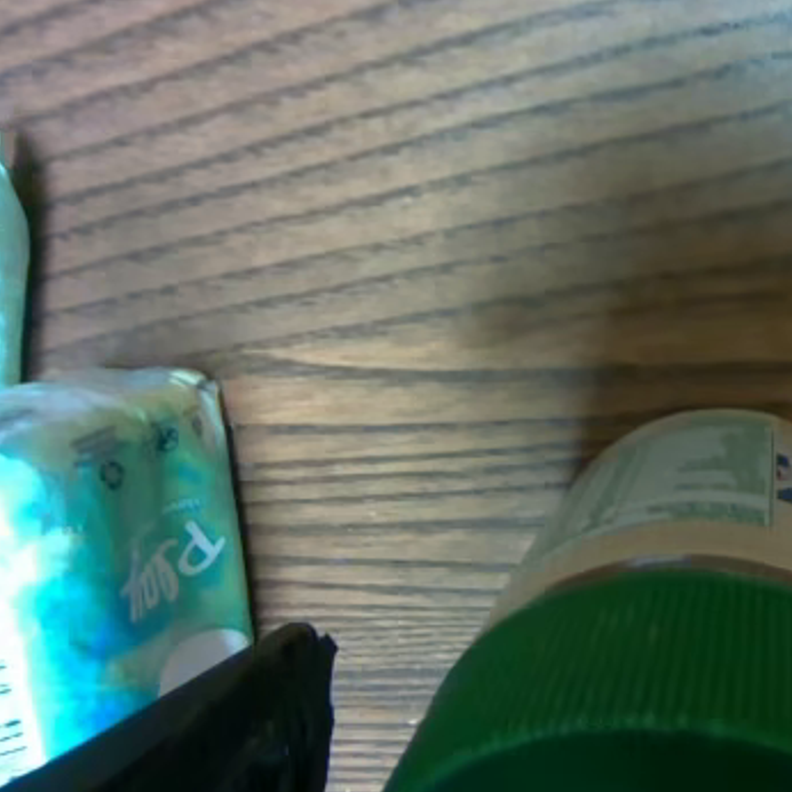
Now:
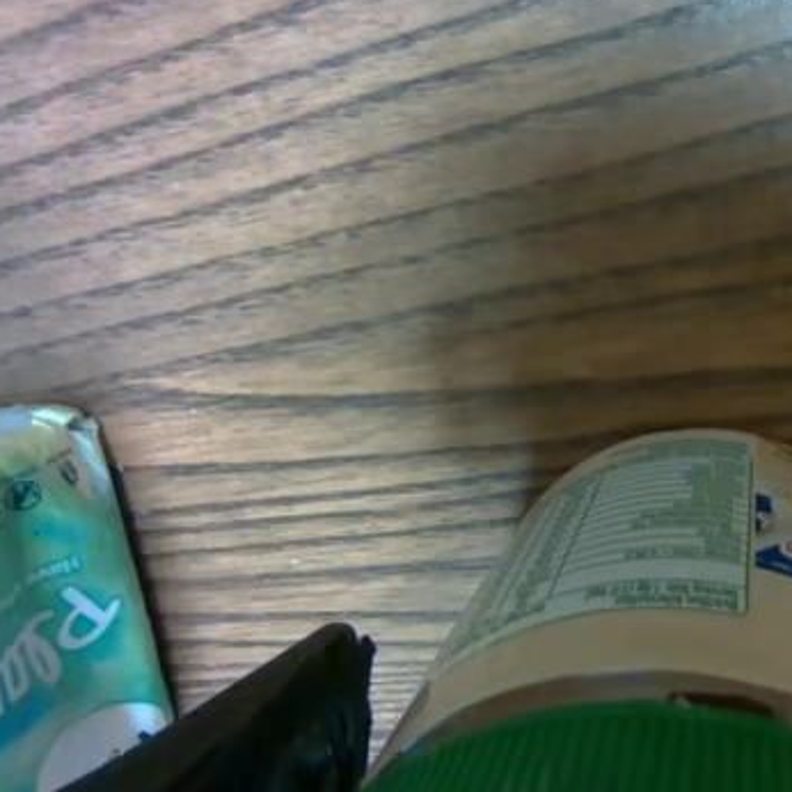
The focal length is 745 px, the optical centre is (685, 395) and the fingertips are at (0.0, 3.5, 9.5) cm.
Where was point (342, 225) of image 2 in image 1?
[440, 227]
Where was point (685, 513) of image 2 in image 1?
[721, 463]
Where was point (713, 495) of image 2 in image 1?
[742, 453]
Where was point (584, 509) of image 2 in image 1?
[638, 461]
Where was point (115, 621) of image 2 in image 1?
[220, 556]
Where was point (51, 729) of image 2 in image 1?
[171, 638]
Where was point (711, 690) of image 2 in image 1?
[746, 567]
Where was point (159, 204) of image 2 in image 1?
[291, 204]
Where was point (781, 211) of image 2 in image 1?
out of view
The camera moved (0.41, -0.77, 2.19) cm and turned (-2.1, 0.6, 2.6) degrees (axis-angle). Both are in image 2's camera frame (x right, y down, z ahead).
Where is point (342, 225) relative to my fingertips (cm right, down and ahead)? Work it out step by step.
Same point in image 1: (440, 227)
Lens distortion: small
Corrected for the turn = (440, 227) rotated by (2.1, -0.6, -2.6) degrees = (421, 209)
Parallax in x = 421 - 342 = 79 px
Pixels from centre = 421 - 685 = -264 px
Depth = (focal length * move right - pixels from centre * move ahead) / parallax = (745 * 0.41 - (-264) * 2.19) / 79 = (305.45 - (-578.16)) / 79 = 883.61 / 79 = 11.2 cm
Right of the camera = (x - centre x) * depth / focal length = (342 - 685) * 11.2 / 745 = -5.2 cm
Down from the camera = (y - centre y) * depth / focal length = (225 - 395) * 11.2 / 745 = -2.6 cm
Offset = (right, down, depth) - fingertips = (-5.2, -2.6, 11.2) - (0.0, 3.5, 9.5) = (-5.2, -6.1, 1.7) cm
Between the fingers? no
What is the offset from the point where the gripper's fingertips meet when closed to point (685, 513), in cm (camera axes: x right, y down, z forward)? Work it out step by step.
Same point in image 1: (721, 463)
Lens distortion: small
Corrected for the turn = (721, 463) rotated by (2.1, -0.6, -2.6) degrees = (716, 434)
Parallax in y = 434 - 513 = -79 px
Pixels from centre = 434 - 395 = 39 px
Depth = (focal length * move down - pixels from centre * move ahead) / parallax = (745 * (-0.77) - 39 * 2.19) / (-79) = (-573.65 - 85.41) / (-79) = -659.06 / (-79) = 8.3 cm
Right of the camera = (x - centre x) * depth / focal length = (685 - 685) * 8.3 / 745 = 0.0 cm
Down from the camera = (y - centre y) * depth / focal length = (513 - 395) * 8.3 / 745 = 1.3 cm
Offset = (right, down, depth) - fingertips = (0.0, 1.3, 8.3) - (0.0, 3.5, 9.5) = (0.0, -2.2, -1.2) cm
Between the fingers? no
